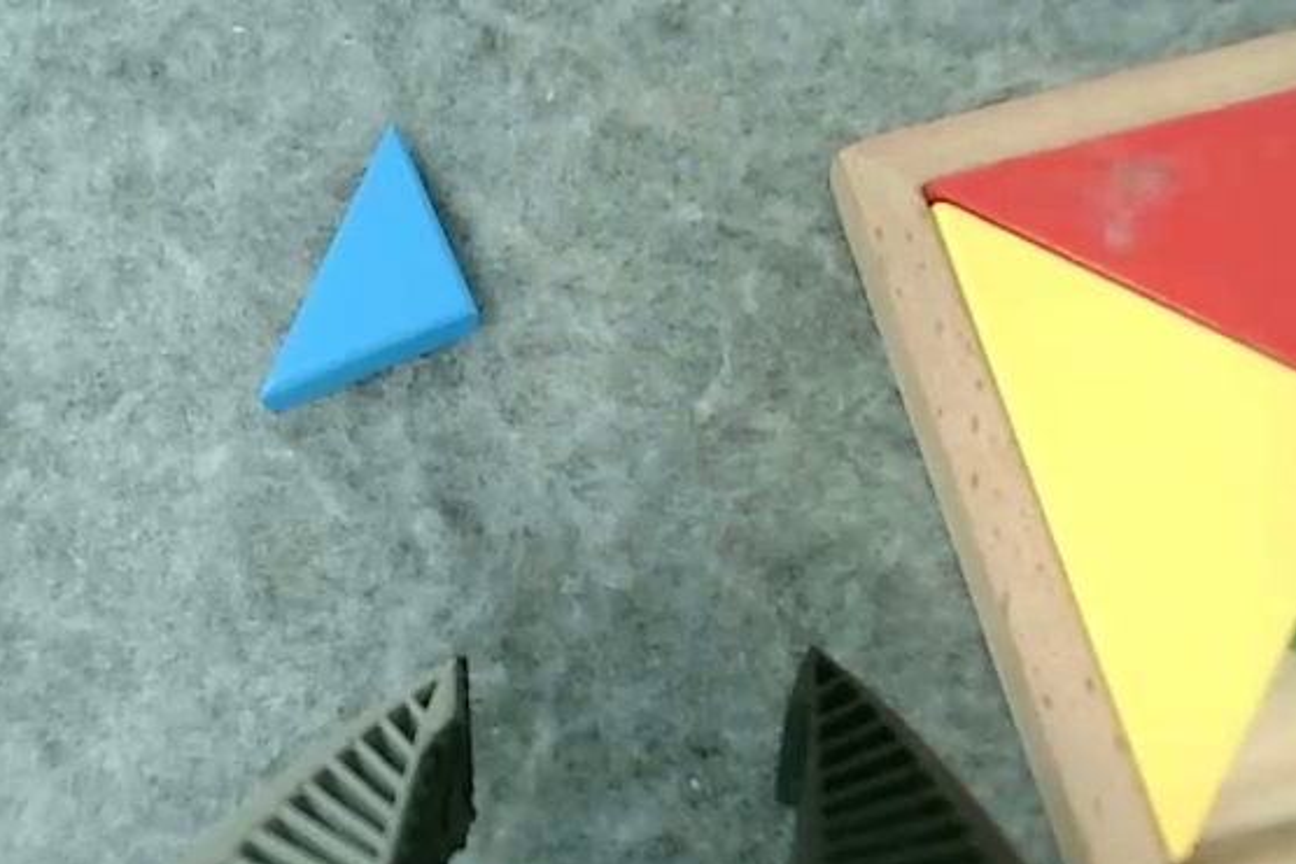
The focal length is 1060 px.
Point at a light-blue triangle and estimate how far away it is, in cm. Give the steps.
Position in the image: (378, 292)
Endpoints: (322, 263), (469, 333)
Span in the image = √((469 − 322)² + (333 − 263)²) = 163 px
Physical span ≈ 2.4 cm
Depth = focal length × physical span ÷ span in the image = 1060 × 2.4 ÷ 163 = 15.6 cm
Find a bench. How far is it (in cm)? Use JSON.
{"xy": [73, 585], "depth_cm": 15.2}
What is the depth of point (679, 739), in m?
0.14
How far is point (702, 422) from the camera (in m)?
0.15
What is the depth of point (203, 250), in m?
0.16
